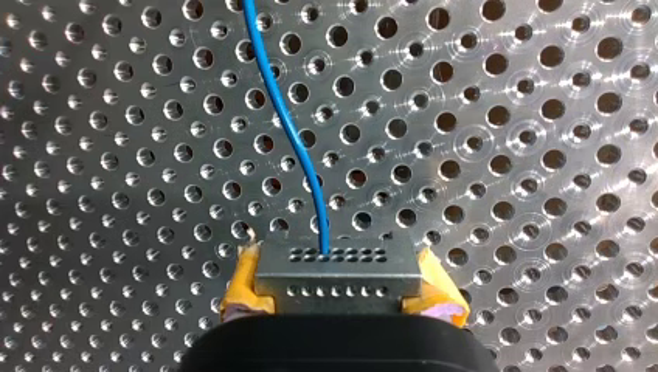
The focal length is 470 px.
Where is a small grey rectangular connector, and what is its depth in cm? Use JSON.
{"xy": [354, 281], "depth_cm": 12.3}
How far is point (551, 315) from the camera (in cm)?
20.8
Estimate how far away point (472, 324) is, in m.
0.22
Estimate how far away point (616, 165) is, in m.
0.18
